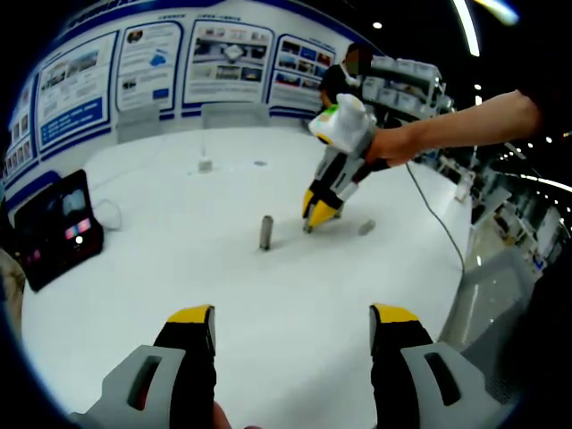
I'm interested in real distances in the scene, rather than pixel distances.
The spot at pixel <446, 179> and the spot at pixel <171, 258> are 1831 mm apart.
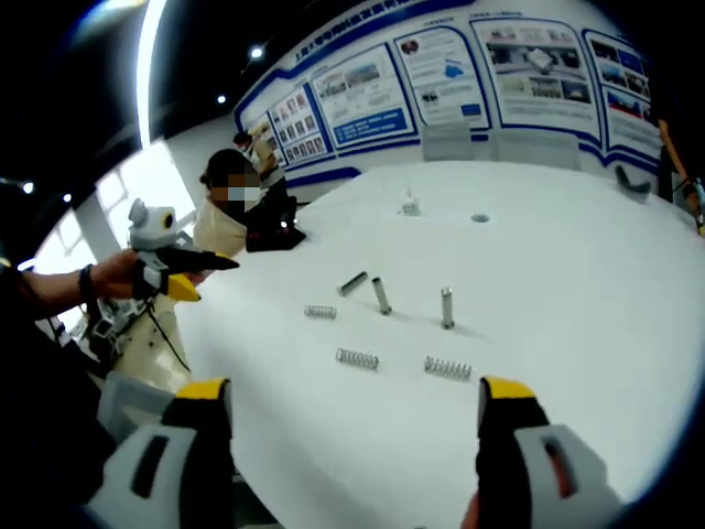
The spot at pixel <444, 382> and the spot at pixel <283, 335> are 245 mm apart.
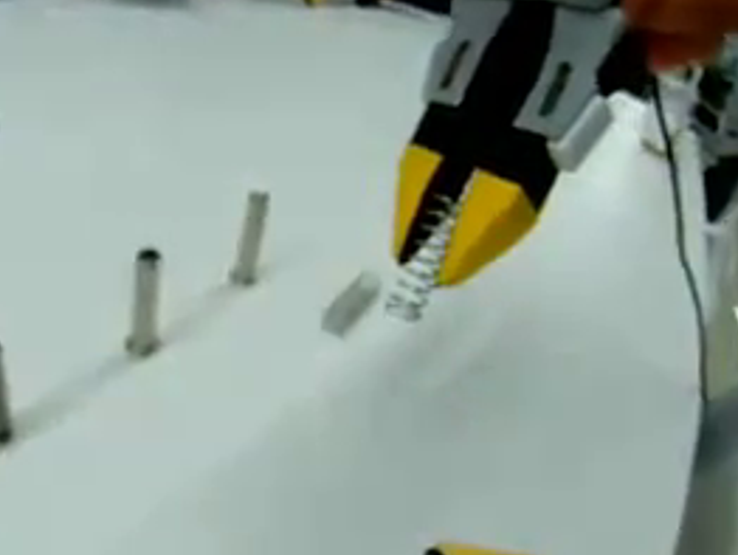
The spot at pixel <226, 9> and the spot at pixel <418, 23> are 609 mm apart.
